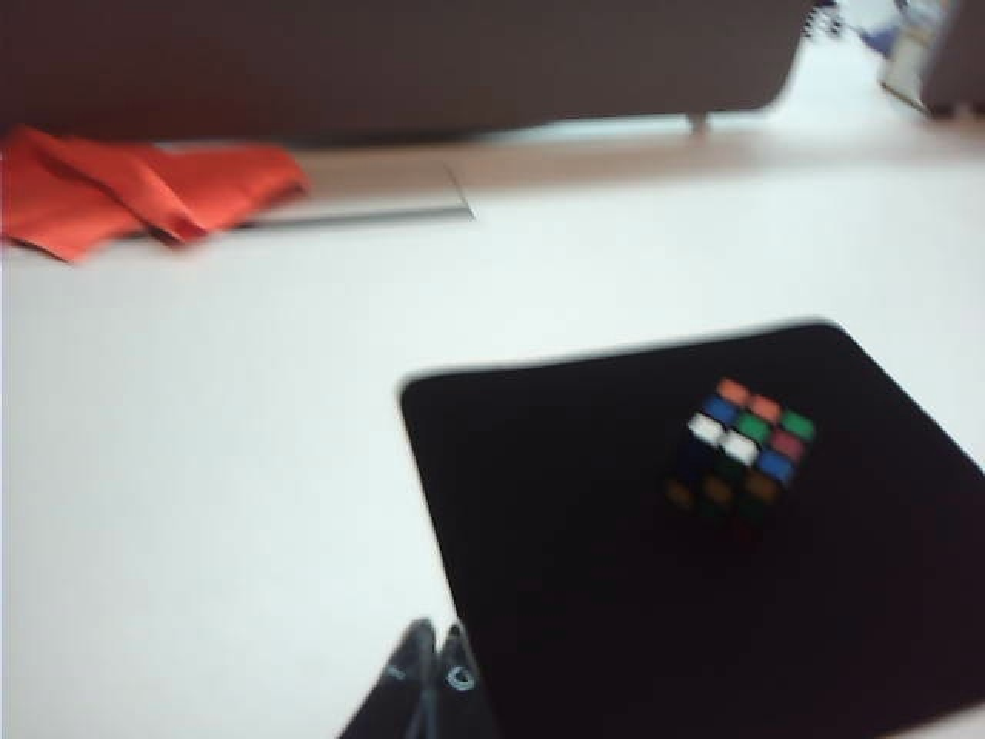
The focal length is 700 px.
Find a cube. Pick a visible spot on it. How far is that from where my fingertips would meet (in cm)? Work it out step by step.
Where the fingertips would meet: pixel (437, 651), depth: about 9.5 cm
Cube: pixel (744, 447), depth: about 38.4 cm
Ahead = object depth - fingertip depth = 38.4 - 9.5 = 28.9 cm
Right of the fingertips: about 14.0 cm
Down from the fingertips: about 0.4 cm
Total distance = sqrt(ahead^2 + right^2 + down^2) = sqrt(28.9^2 + 14.0^2 + 0.4^2) = 32.1 cm
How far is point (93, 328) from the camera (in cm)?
49.7
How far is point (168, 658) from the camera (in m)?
0.337
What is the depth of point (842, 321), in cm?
58.3
